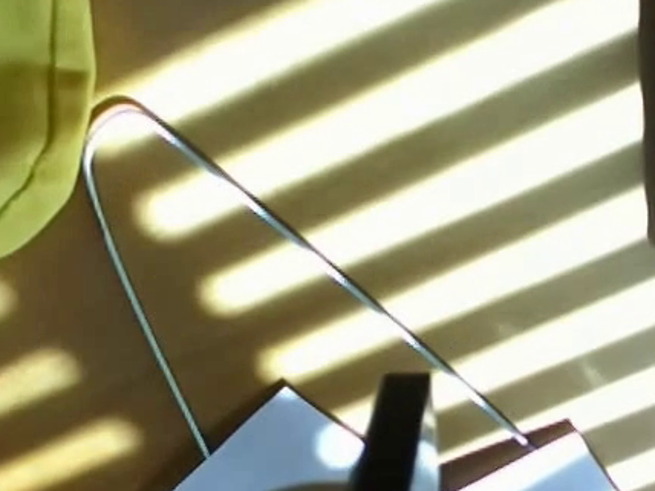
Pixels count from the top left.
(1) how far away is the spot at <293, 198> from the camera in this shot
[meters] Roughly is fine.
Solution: Depth: 0.33 m.
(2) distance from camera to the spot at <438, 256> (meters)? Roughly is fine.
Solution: Its depth is about 0.34 m.
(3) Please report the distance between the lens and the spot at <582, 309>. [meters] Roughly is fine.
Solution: It's roughly 0.34 m from the lens.
